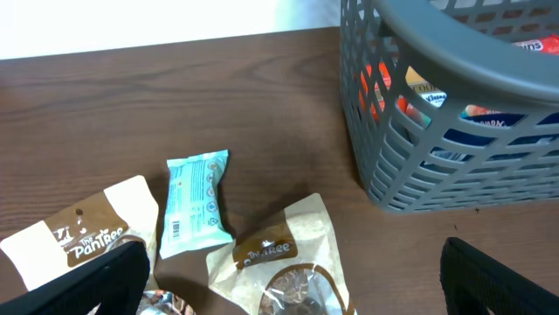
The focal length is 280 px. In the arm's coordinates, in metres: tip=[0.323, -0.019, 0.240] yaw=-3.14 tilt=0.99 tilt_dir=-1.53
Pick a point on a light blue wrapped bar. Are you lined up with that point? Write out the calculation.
Light blue wrapped bar: pixel (196, 201)
Where the gripper would land, going straight down: (290, 302)
Error right in the picture ≈ -0.111 m
Error up in the picture ≈ 0.108 m
Picture right, in the arm's axes = (cos(yaw), sin(yaw)) = (cos(-3.14), sin(-3.14)) = (-1.000, -0.002)
Picture up, in the arm's axes = (-sin(yaw), cos(yaw)) = (0.002, -1.000)
Move = error right * picture right + error up * picture up = -0.111 * (-1.000, -0.002) + 0.108 * (0.002, -1.000) = (0.111, -0.108) m
Target = tip + move = (0.323, -0.019) + (0.111, -0.108) = (0.434, -0.127) m
Distance to move = sqrt(0.111^2 + (-0.108)^2) = 0.155 m
Lined up (within 0.02 m)? 0.155 >= 0.02, so no
